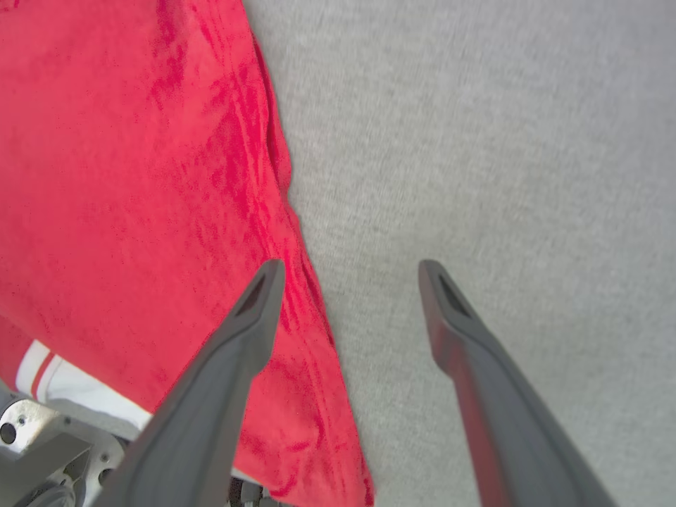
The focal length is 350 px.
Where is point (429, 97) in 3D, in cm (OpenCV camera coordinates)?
(4.7, -8.1, 17.5)

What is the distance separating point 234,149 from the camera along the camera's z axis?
0.563 feet

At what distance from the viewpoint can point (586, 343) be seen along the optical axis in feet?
0.573

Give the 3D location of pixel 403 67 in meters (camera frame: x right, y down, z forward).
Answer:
(0.034, -0.097, 0.175)

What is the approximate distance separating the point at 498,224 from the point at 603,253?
0.058m

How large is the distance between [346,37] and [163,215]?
0.131 meters

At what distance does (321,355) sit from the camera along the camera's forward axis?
0.179 meters

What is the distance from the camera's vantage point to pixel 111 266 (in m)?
0.177

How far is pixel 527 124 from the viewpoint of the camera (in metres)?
0.174

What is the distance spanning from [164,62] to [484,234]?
18.5 centimetres

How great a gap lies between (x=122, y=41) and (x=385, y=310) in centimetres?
19.4

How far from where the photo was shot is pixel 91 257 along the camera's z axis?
177 mm

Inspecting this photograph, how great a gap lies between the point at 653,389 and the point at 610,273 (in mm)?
67

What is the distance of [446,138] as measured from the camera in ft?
0.574

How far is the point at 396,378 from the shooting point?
0.599 ft

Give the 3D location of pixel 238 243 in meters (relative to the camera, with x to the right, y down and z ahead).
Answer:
(-0.051, -0.005, 0.175)

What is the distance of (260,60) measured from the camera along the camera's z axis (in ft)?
0.567

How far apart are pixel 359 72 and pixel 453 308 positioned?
0.463 ft
